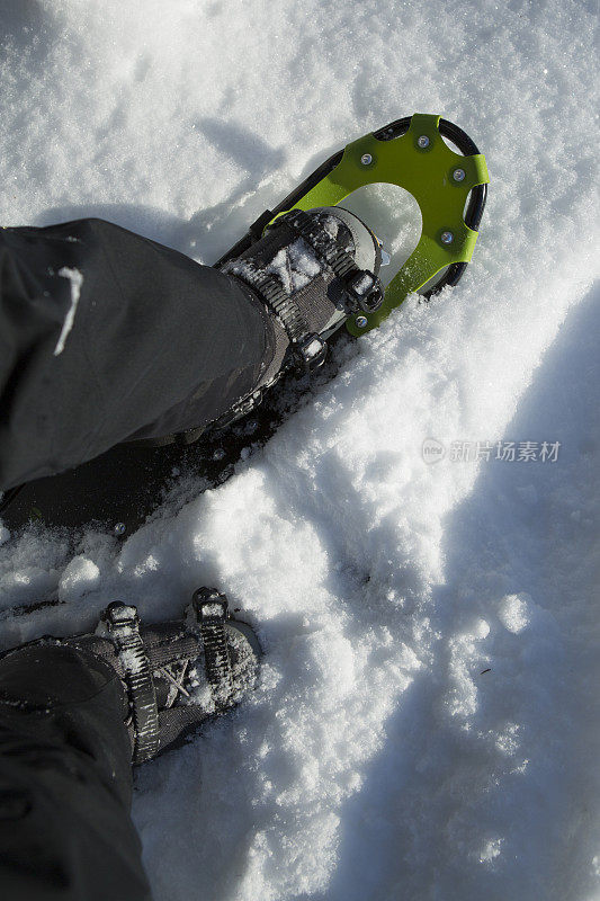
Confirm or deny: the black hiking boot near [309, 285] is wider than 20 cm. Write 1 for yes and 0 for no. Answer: 0
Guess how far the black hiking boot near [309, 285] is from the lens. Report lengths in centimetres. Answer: 64.0 cm
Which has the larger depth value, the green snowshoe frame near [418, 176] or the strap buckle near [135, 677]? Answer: the green snowshoe frame
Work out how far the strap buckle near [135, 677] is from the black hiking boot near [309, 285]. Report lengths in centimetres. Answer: 31.5 cm
